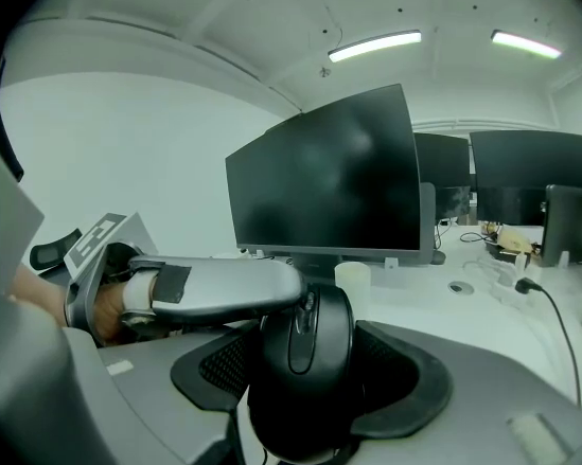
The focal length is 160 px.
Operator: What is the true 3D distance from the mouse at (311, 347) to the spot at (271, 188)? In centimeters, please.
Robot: About 37.4 cm apart.
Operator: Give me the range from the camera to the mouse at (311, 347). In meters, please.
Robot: 0.079 m from the camera.
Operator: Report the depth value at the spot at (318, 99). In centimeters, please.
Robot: I'd estimate 292.0 cm.
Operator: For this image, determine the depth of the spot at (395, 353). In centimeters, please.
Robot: About 5.3 cm.
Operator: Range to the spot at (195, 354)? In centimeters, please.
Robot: It's roughly 5.5 cm from the lens.
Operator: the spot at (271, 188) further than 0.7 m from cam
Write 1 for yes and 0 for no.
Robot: 0
